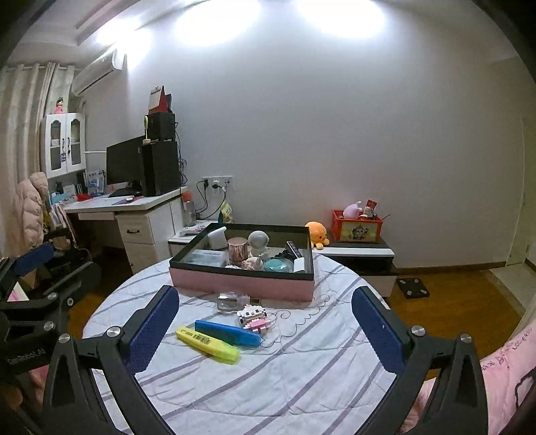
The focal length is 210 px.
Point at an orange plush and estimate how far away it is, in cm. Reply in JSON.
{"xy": [317, 234], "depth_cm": 119.7}
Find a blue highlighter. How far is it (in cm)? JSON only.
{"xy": [228, 332], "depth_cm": 26.4}
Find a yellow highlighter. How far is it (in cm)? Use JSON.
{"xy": [208, 344], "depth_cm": 24.5}
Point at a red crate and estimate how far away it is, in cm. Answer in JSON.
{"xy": [357, 229], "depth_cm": 123.2}
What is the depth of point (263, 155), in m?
1.366
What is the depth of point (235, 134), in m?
1.340
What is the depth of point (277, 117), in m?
1.260
